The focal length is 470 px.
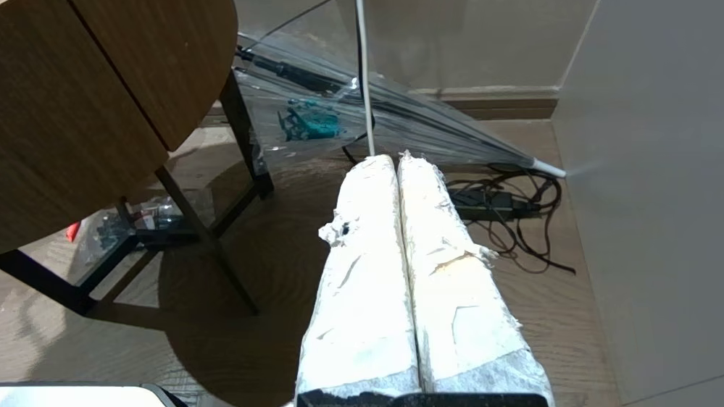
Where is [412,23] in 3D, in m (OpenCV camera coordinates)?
(0.077, -0.281, 0.727)

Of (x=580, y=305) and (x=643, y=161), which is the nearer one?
(x=643, y=161)

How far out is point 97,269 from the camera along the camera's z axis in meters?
0.743

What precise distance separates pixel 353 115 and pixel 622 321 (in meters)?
0.490

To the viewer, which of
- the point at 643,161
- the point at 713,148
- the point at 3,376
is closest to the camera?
the point at 713,148

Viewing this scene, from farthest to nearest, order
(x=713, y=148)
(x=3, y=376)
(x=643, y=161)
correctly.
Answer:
(x=3, y=376) → (x=643, y=161) → (x=713, y=148)

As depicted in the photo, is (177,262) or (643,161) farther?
(177,262)

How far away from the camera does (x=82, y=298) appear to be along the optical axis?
2.377 feet

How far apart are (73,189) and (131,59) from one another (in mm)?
97

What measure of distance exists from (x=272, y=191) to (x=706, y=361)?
651mm

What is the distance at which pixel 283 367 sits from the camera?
27.89 inches

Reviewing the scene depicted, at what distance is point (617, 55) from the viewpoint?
2.075 ft

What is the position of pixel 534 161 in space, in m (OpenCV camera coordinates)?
(0.303, -0.074, 0.831)

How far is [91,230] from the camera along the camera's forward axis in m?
0.804

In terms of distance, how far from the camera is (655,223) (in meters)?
0.557

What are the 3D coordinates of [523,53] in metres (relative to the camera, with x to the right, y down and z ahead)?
(0.267, -0.249, 0.778)

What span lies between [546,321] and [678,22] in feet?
1.438

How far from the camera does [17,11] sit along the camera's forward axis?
0.220 meters

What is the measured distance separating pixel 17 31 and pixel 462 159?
0.696 metres

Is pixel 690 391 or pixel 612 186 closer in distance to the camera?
pixel 690 391

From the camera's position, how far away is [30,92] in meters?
0.248

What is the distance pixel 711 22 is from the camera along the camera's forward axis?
450mm

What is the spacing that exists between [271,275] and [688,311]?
566 mm
